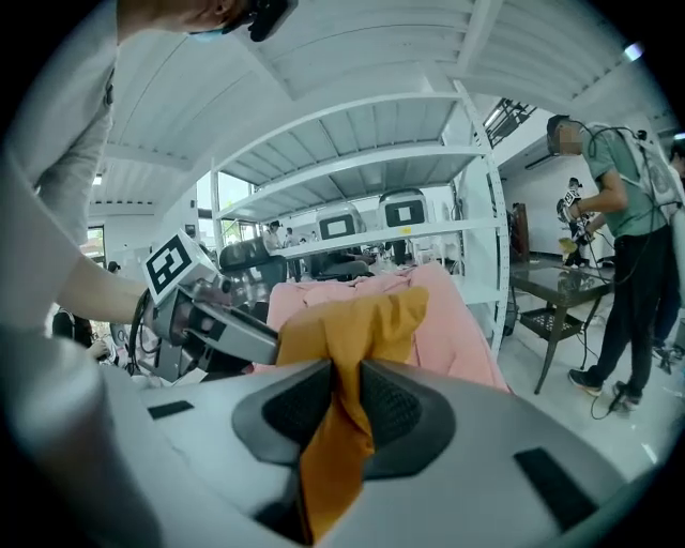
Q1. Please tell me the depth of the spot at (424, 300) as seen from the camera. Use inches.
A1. 4.5 inches.

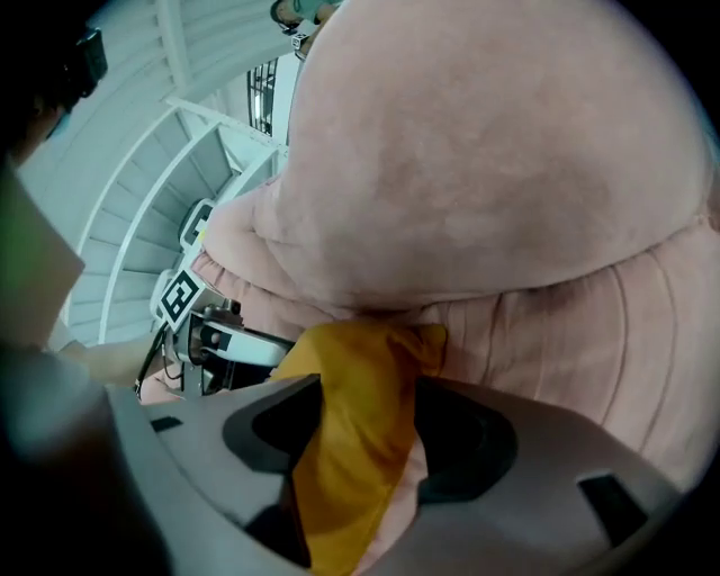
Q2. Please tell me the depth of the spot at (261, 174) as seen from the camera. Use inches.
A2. 30.3 inches.

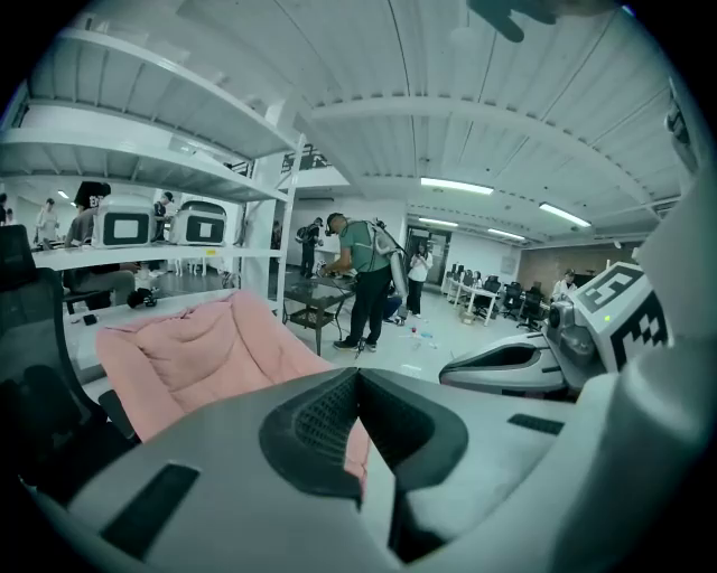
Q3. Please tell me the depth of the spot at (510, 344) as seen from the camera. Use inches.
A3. 5.4 inches.

